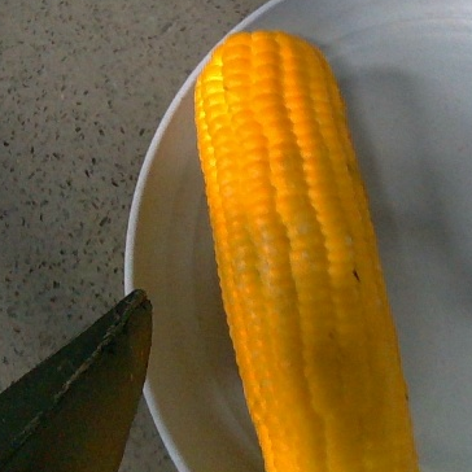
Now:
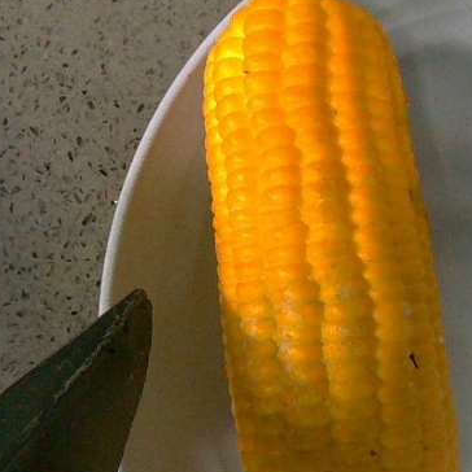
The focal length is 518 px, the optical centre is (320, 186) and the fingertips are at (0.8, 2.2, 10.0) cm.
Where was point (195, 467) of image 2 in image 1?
[206, 401]
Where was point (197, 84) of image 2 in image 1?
[189, 105]
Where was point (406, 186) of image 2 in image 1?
[345, 160]
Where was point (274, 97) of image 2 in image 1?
[246, 103]
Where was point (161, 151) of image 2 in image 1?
[164, 156]
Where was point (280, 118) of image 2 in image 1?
[251, 117]
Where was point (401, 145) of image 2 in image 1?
[340, 134]
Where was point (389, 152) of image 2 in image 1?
[331, 138]
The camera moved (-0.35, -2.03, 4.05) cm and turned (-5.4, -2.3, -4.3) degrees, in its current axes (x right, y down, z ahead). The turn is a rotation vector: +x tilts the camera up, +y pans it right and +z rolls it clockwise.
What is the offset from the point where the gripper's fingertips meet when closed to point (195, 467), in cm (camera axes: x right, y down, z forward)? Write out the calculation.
Match in image 1: (206, 401)
Lens distortion: small
Without the rotation = (206, 401) rotated by (5.4, 2.3, 4.3) degrees = (218, 336)
Disparity in y = 336 - 467 = -131 px
Pixels from centre = 336 - 186 = 150 px
Depth = (focal length · move down - pixels from centre · move ahead) / disparity = (518 · (-2.03) - 150 · 4.05) / (-131) = (-1051.54 - 607.5) / (-131) = -1659.04 / (-131) = 12.7 cm
Right of the camera = (x - centre x) · depth / focal length = (195 - 320) · 12.7 / 518 = -3.1 cm
Down from the camera = (y - centre y) · depth / focal length = (467 - 186) · 12.7 / 518 = 6.9 cm
Offset = (right, down, depth) - fingertips = (-3.1, 6.9, 12.7) - (0.8, 2.2, 10.0) = (-3.9, 4.7, 2.7) cm
Would closing now pinch that exact spot? no
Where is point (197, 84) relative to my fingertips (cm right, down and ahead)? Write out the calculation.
Match in image 1: (189, 105)
Lens distortion: small
Without the rotation = (189, 105) rotated by (5.4, 2.3, 4.3) degrees = (217, 46)
Disparity in y = 46 - 84 = -38 px
Pixels from centre = 46 - 186 = -140 px
Depth = (focal length · move down - pixels from centre · move ahead) / disparity = (518 · (-2.03) - (-140) · 4.05) / (-38) = (-1051.54 - (-567)) / (-38) = -484.54 / (-38) = 12.8 cm
Right of the camera = (x - centre x) · depth / focal length = (197 - 320) · 12.8 / 518 = -3.0 cm
Down from the camera = (y - centre y) · depth / focal length = (84 - 186) · 12.8 / 518 = -2.5 cm
Offset = (right, down, depth) - fingertips = (-3.0, -2.5, 12.8) - (0.8, 2.2, 10.0) = (-3.8, -4.7, 2.8) cm
Would closing now pinch that exact spot? no
